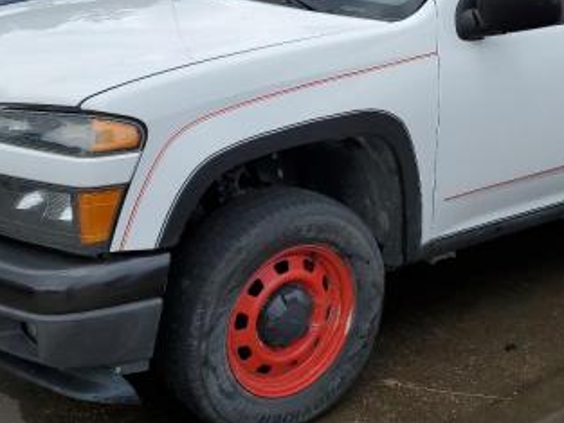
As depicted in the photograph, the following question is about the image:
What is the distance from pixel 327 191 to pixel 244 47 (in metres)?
0.69

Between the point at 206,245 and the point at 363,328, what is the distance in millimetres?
718

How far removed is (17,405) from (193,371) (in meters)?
0.87

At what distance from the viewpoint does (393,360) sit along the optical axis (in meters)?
3.89

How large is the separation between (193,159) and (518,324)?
6.40ft

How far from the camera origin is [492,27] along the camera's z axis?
3.37m

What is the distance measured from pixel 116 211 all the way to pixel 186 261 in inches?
12.5

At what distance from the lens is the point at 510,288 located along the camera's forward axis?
180 inches

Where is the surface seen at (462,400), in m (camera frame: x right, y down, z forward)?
(0.65, 0.68, 3.58)

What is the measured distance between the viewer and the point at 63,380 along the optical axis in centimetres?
298

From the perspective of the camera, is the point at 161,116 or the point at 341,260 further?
the point at 341,260

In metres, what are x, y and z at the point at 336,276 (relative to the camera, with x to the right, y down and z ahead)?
(0.18, 0.22, 3.34)

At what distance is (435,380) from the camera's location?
12.3 ft

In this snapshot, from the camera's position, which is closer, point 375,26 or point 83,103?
point 83,103

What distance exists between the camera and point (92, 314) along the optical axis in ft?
9.09

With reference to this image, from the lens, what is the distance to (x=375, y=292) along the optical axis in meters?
3.38

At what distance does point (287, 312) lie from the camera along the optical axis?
3.23 metres

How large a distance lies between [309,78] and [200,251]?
62 centimetres

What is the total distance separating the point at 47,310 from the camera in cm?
276

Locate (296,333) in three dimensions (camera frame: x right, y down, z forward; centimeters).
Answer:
(5, 40, 329)
